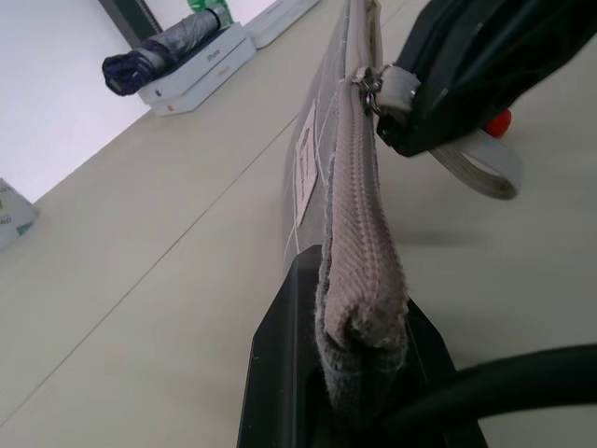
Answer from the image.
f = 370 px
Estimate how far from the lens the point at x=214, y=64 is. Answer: 0.544 m
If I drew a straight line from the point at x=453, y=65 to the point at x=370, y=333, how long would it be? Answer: 0.056 m
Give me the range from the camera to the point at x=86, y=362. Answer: 0.239 m
